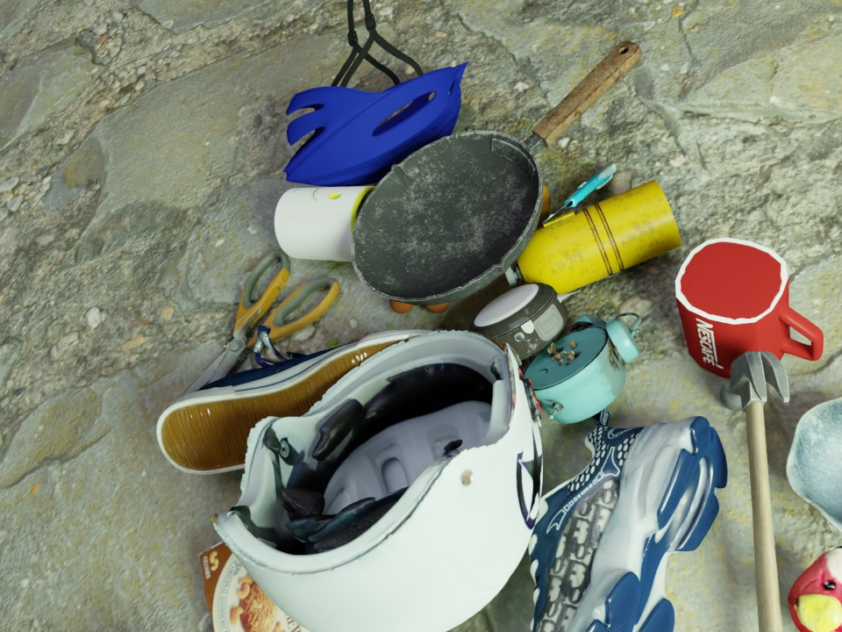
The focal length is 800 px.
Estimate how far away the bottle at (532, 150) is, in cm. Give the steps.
Edges: (456, 133), (541, 223)
Actual size ≈ 13.3 cm
Size in the image = √((541 - 456)² + (223 - 133)²) = 124 px
Distance = focal length · actual size / size in the image = 800 · 13.3 / 124 = 85.8 cm
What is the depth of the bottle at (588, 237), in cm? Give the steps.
Edges: (519, 273), (671, 209)
Actual size ≈ 15.9 cm
Size in the image = √((671 - 519)² + (273 - 209)²) = 165 px
Distance = focal length · actual size / size in the image = 800 · 15.9 / 165 = 77.1 cm
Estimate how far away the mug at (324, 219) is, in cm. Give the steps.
Edges: (280, 248), (373, 186)
Actual size ≈ 12.3 cm
Size in the image = √((373 - 280)² + (248 - 186)²) = 112 px
Distance = focal length · actual size / size in the image = 800 · 12.3 / 112 = 87.9 cm
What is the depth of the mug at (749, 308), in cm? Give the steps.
Edges: (683, 333), (823, 333)
Actual size ≈ 11.6 cm
Size in the image = 823 - 683 = 140 px
Distance = focal length · actual size / size in the image = 800 · 11.6 / 140 = 66.3 cm
